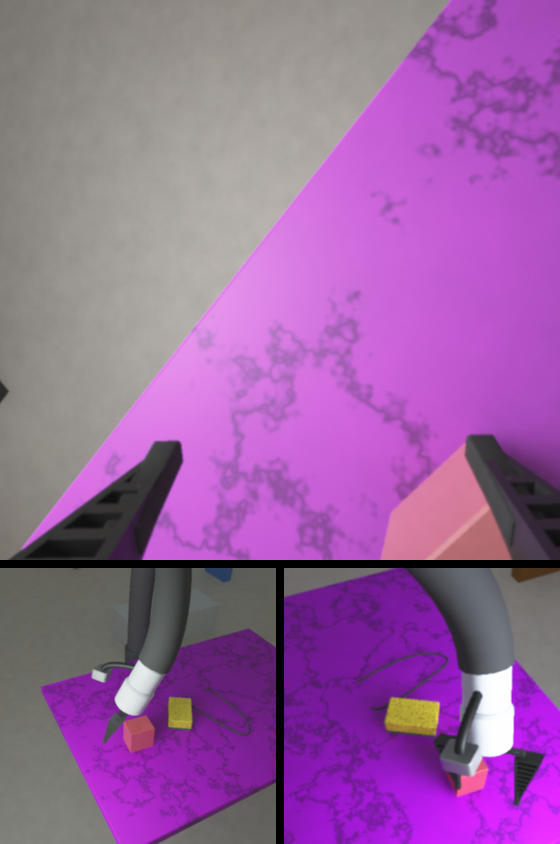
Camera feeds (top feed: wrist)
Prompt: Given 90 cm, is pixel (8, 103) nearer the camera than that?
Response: no

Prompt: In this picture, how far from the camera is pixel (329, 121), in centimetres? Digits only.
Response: 108.3

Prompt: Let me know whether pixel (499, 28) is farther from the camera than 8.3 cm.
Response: yes

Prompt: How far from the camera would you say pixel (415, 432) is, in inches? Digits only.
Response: 7.5

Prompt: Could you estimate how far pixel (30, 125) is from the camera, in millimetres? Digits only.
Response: 1416

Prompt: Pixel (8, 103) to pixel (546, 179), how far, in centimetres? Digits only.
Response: 167.5

